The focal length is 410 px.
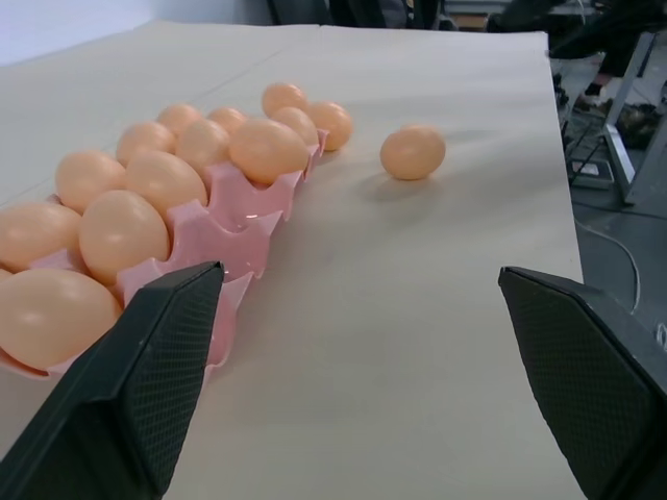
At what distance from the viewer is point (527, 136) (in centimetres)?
33.7

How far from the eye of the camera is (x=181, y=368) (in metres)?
0.07

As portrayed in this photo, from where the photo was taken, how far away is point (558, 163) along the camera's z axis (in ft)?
0.99

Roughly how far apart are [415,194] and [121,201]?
0.18 m

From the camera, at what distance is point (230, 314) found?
16.7cm

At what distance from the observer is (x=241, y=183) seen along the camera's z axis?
0.722 feet

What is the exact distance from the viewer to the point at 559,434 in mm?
77

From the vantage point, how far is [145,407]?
62 mm

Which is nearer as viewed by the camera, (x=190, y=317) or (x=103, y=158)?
(x=190, y=317)

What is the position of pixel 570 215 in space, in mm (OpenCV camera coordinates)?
(146, -23, 250)

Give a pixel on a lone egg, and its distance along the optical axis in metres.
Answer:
[414, 153], 0.259 metres

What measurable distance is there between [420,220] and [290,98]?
13.3 centimetres

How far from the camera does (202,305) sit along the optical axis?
87mm

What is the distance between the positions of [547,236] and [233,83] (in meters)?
0.40

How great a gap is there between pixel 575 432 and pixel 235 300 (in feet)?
0.42

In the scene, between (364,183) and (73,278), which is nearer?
(73,278)

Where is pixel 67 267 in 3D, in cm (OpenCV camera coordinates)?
(-10.6, 0.6, 16.2)

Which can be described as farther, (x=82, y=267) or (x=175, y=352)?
(x=82, y=267)
